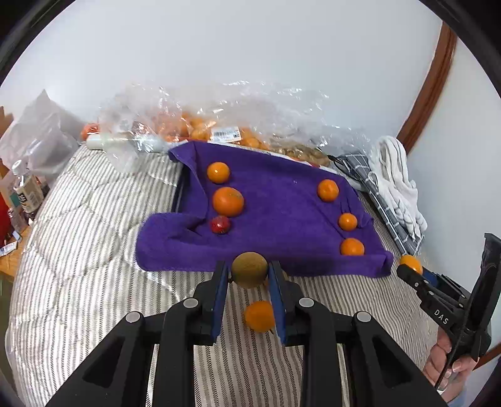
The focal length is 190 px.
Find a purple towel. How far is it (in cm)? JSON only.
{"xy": [281, 219], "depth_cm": 28.4}
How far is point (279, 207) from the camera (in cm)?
30.0
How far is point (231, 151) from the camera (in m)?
0.317
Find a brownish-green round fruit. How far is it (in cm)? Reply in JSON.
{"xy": [249, 269], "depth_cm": 11.2}
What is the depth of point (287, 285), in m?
0.091
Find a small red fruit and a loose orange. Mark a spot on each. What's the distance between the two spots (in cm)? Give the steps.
Small red fruit: pixel (220, 224), depth ~ 22.4 cm
Loose orange: pixel (260, 316), depth ~ 16.5 cm
Gap in the image plane ~ 9.5 cm
Depth gap = 22.4 - 16.5 = 5.9 cm
Distance = sqrt(gap in the image plane**2 + depth gap**2) = sqrt(9.5**2 + 5.9**2) = 11.2 cm
